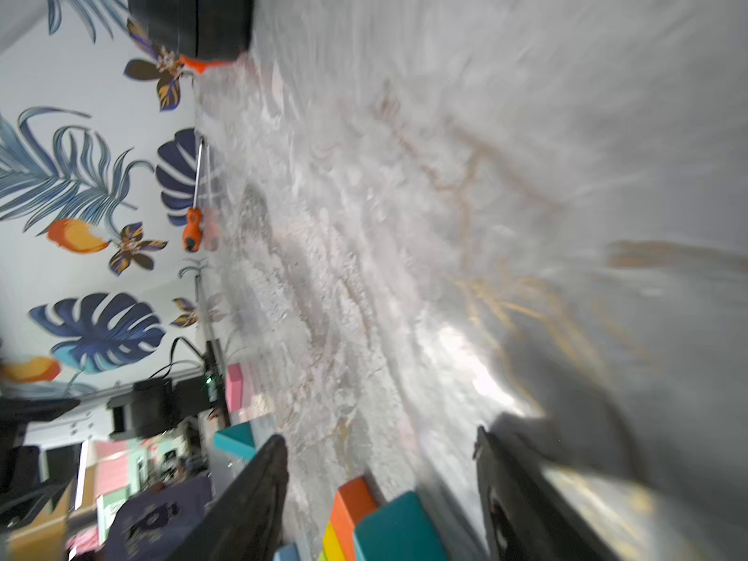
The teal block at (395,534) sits 1.6in from the gripper's fingertips.
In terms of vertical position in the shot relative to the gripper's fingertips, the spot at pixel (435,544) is further down.
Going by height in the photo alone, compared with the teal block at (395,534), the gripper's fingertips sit higher.
